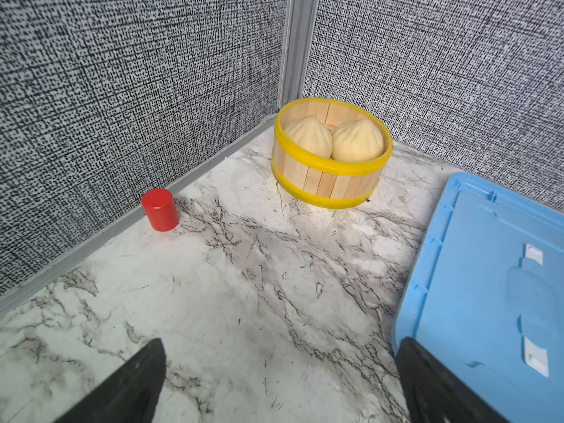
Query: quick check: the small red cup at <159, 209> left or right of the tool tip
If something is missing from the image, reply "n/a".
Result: Left
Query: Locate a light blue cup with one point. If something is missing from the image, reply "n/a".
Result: n/a
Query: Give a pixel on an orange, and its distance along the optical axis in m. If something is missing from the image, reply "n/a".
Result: n/a
